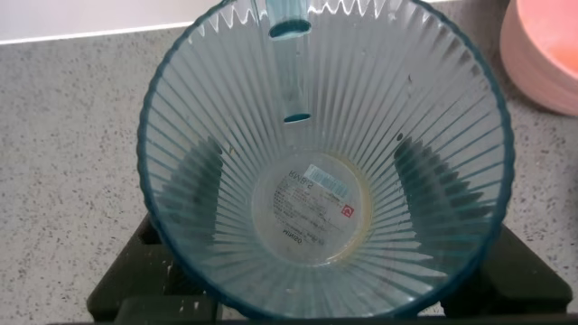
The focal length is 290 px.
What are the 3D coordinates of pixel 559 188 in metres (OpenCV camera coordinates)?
(0.221, 0.021, 0.231)

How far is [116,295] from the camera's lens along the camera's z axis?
64 mm

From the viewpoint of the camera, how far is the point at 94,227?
27.6 centimetres

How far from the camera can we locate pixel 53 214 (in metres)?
0.288

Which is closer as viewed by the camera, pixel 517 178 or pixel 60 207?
pixel 517 178

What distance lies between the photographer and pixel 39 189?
0.300 meters

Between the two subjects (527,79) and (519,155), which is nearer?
(527,79)

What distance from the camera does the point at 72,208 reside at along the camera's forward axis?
28.6cm

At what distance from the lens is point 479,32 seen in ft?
0.941

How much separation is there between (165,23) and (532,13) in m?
0.360

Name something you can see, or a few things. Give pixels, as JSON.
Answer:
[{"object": "ribbed blue-grey cup", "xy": [315, 107]}]

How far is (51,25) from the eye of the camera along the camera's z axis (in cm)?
35.4

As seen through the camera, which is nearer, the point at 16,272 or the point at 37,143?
the point at 16,272

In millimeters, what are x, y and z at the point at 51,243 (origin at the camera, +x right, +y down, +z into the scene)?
(-222, 79, 278)

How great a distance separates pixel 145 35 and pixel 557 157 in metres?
0.435

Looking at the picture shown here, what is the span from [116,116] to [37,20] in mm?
169

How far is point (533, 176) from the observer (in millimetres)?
236

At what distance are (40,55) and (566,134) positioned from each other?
57.1 cm
